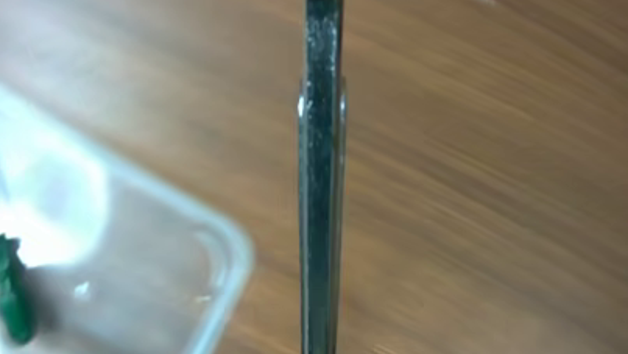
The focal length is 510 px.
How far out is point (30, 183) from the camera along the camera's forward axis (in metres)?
0.338

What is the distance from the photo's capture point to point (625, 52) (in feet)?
1.138

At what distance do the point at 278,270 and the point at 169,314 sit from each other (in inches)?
3.02

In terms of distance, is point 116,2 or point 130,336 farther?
point 116,2

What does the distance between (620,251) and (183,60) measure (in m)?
0.321

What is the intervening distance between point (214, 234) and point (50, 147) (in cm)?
12.5

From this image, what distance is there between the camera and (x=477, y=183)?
13.25 inches

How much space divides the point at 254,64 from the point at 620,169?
0.257m

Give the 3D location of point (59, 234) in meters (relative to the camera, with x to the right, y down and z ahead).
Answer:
(-0.168, 0.038, 0.333)

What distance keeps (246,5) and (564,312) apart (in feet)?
0.974

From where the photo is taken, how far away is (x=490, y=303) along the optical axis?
0.327 m

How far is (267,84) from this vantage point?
346 millimetres

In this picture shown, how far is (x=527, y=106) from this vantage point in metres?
0.343

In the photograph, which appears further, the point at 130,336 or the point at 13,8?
the point at 13,8

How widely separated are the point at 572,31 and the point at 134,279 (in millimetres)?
340

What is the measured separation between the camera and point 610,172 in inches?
13.27

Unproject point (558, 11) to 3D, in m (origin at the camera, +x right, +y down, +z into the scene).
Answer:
(0.169, -0.114, 0.351)

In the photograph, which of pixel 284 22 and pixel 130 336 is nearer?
pixel 130 336

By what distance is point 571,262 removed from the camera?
0.330m

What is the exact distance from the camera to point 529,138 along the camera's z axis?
1.116ft

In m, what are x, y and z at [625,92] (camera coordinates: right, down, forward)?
(0.213, -0.057, 0.343)
